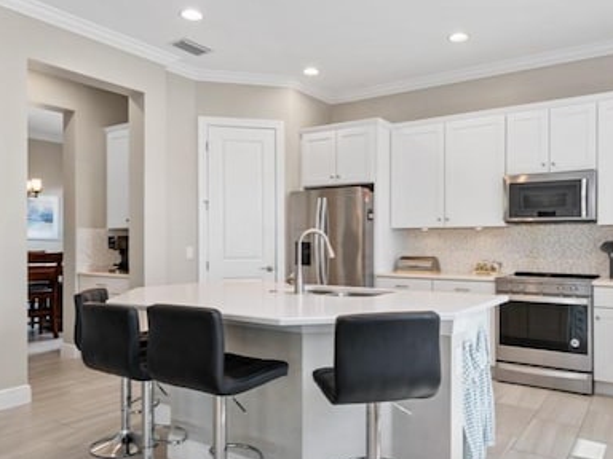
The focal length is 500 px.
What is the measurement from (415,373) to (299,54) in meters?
3.69

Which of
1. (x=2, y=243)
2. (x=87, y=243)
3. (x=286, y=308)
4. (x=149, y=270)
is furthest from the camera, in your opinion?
(x=87, y=243)

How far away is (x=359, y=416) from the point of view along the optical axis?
230cm

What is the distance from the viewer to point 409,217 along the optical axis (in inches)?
197

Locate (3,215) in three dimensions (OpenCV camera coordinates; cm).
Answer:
(-217, -9, 382)

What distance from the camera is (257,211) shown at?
5.28 m

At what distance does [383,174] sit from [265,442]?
323 centimetres

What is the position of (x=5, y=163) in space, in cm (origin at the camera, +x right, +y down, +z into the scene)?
(-216, -47, 384)

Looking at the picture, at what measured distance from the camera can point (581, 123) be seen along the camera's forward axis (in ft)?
13.1

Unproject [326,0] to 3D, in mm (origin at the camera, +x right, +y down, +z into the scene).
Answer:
(160, -1653, 3667)

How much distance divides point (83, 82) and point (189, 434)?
3257 millimetres

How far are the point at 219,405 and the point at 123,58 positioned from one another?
3.60 m

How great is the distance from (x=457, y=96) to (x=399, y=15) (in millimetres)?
1508

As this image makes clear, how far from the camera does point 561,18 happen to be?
372 centimetres

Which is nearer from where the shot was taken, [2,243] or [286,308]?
[286,308]

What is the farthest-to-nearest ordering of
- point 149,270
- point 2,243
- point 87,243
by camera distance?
point 87,243
point 149,270
point 2,243

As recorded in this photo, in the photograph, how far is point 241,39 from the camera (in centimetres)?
443

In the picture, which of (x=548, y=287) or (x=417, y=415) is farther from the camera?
(x=548, y=287)

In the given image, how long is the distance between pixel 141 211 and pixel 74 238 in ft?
4.06

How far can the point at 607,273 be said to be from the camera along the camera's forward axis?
413cm

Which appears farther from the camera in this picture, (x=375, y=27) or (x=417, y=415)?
(x=375, y=27)

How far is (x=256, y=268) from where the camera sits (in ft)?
17.2

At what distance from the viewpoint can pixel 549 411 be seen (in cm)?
338
